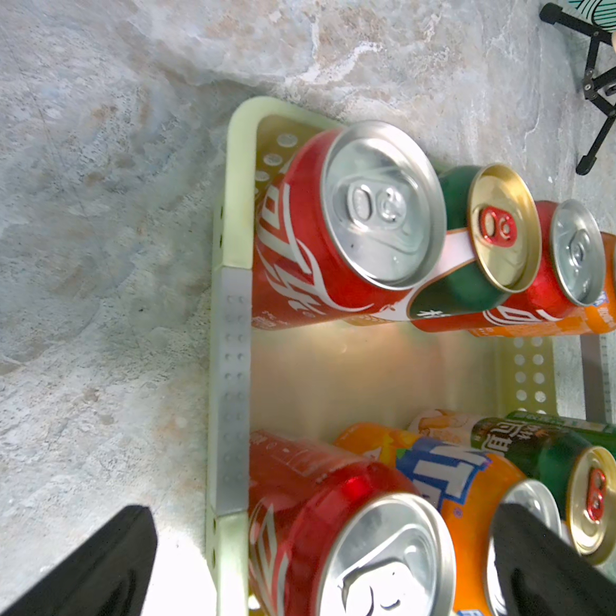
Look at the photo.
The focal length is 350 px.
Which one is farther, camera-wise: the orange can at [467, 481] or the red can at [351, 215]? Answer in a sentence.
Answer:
The orange can is deeper.
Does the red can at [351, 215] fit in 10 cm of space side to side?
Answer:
Yes
